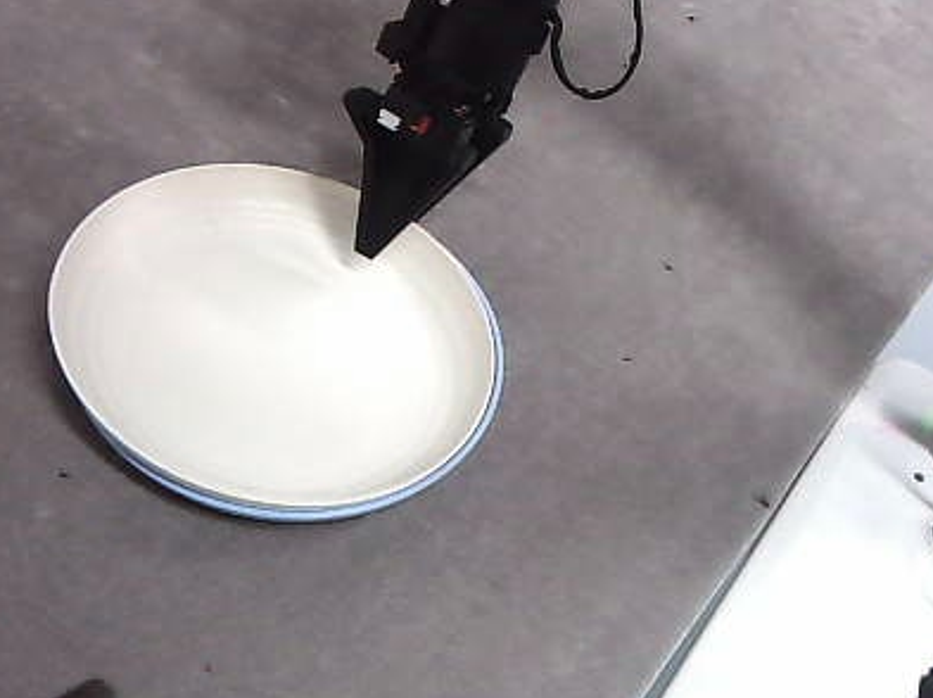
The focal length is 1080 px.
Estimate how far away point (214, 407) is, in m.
0.50
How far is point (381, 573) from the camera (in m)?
0.48
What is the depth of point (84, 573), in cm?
44.5
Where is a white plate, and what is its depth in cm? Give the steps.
Location: (278, 373)
Opposite edges: (75, 232), (465, 455)
Size in pixels = √((465 - 75)² + (455 - 232)²) = 449 px
Real size ≈ 21.4 cm
Depth = focal length × real size / size in pixels = 1080 × 21.4 / 449 = 51.5 cm
